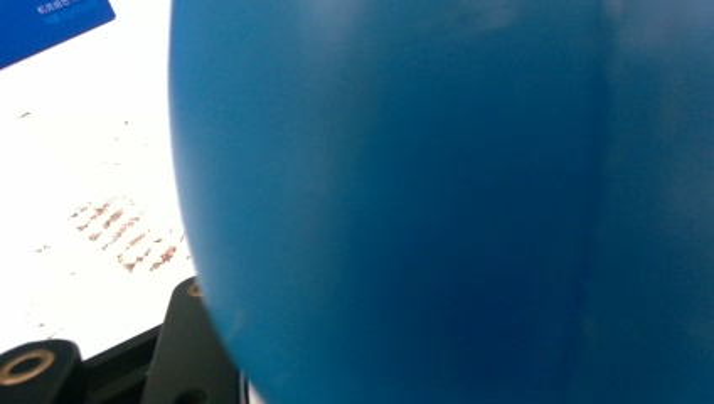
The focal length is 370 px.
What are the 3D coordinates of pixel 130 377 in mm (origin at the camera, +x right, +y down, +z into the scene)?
(-45, 35, 72)

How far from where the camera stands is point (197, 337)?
71 mm

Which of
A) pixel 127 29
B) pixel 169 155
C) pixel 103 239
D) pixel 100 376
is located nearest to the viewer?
pixel 100 376

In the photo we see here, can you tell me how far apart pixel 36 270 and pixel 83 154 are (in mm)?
86

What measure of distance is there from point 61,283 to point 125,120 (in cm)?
12.8

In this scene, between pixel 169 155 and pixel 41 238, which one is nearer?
pixel 41 238

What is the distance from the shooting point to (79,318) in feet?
0.560

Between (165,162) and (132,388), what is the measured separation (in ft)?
0.632

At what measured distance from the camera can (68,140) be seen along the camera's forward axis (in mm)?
248

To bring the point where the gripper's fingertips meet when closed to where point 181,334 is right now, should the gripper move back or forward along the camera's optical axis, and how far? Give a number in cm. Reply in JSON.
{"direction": "back", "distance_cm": 4.1}

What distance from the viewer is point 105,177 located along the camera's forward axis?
226 mm

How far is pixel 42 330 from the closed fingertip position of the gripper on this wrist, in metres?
0.171

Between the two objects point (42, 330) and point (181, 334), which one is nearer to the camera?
point (181, 334)

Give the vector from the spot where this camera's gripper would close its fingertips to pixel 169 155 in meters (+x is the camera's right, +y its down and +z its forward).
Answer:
(-0.131, -0.036, 0.125)

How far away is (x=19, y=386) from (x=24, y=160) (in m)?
0.244

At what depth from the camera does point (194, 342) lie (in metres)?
0.069

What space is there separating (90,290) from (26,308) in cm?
2.8

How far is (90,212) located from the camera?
21.0 cm

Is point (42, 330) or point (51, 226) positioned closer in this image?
point (42, 330)

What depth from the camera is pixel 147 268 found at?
0.615 feet

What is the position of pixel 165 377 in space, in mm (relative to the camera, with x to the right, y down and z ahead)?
(-32, 29, 61)

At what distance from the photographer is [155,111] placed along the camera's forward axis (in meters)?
0.267

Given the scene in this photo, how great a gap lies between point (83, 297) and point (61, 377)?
0.144 metres

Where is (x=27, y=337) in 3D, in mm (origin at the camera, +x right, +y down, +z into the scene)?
(-149, 62, 166)

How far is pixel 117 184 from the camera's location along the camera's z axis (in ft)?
0.731

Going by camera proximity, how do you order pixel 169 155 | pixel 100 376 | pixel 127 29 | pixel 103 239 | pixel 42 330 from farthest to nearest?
pixel 127 29
pixel 169 155
pixel 103 239
pixel 42 330
pixel 100 376

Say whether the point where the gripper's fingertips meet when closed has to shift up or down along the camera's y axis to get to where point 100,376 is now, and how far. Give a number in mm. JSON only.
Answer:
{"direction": "down", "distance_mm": 27}
